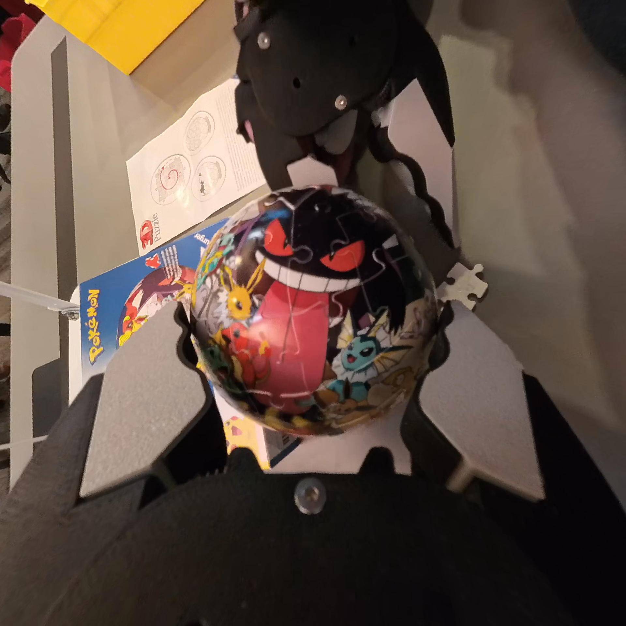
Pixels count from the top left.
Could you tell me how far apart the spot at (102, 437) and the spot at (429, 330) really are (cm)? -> That's roughly 11.1 centimetres.
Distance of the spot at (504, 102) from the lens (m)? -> It's about 0.189 metres away.
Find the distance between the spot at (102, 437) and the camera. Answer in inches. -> Depth: 2.5 inches.
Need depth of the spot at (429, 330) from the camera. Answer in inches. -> Approximately 4.3 inches.
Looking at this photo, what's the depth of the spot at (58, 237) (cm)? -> Estimated at 40.1 centimetres.
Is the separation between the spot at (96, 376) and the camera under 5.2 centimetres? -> no
